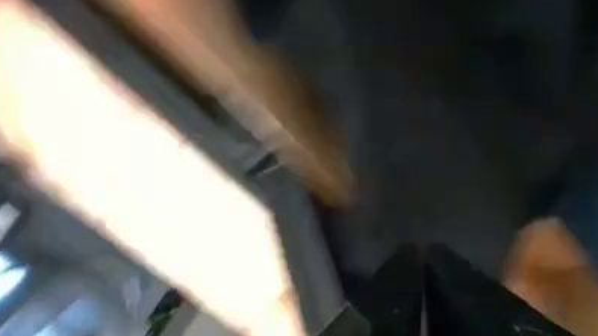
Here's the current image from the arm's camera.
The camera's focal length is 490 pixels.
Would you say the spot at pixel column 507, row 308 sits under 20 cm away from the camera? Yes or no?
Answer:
Yes.
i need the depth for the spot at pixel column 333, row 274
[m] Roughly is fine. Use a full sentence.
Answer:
The z-distance from the camera to the spot at pixel column 333, row 274 is 0.15 m.
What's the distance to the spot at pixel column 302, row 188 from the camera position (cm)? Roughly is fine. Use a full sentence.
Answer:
Along the camera's viewing axis, the spot at pixel column 302, row 188 is 16 cm out.
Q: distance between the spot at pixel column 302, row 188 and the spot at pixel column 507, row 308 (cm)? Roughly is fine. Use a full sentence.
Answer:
Measured point to point, the spot at pixel column 302, row 188 and the spot at pixel column 507, row 308 are 10 cm apart.
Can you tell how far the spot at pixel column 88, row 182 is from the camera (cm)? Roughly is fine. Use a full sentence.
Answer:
Along the camera's viewing axis, the spot at pixel column 88, row 182 is 31 cm out.
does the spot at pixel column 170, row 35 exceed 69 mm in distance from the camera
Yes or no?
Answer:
Yes.
